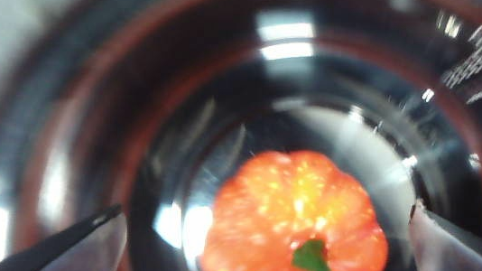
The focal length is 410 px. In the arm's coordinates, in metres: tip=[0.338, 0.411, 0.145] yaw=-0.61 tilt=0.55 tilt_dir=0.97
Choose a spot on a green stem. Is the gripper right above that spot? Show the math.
Green stem: at (309, 255)
Where the gripper would land: (268, 214)
Offset right in the picture ≈ 0.015 m
Offset up in the picture ≈ -0.014 m
Picture right, in the arm's axes = (cos(yaw), sin(yaw)) = (cos(-0.61), sin(-0.61)) = (0.820, -0.573)
Picture up, in the arm's axes = (-sin(yaw), cos(yaw)) = (0.573, 0.820)
Move = offset right × picture right + offset up × picture up = 0.015 × (0.820, -0.573) + (-0.014) × (0.573, 0.820) = (0.004, -0.020) m
Target = tip + move = (0.338, 0.411) + (0.004, -0.020) = (0.342, 0.391) m
Distance to move = √(0.004² + (-0.020)²) = 0.02040 m
Lined up (within 0.02 m)? 0.02040 ≥ 0.02, so no
